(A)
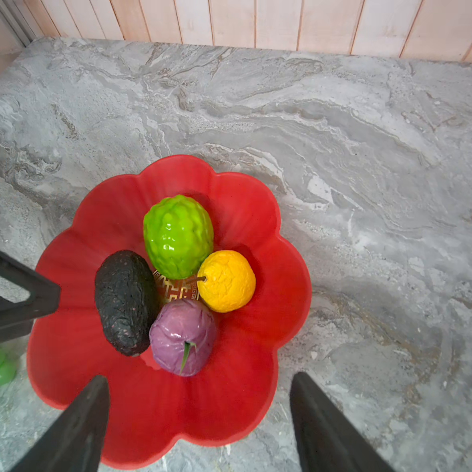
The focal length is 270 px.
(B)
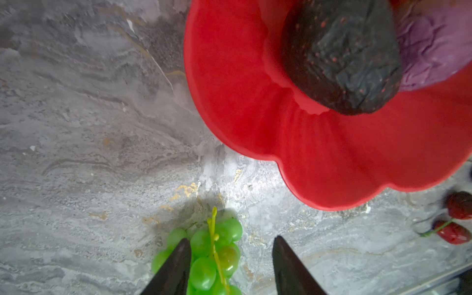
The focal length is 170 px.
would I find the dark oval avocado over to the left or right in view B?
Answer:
right
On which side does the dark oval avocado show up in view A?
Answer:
left
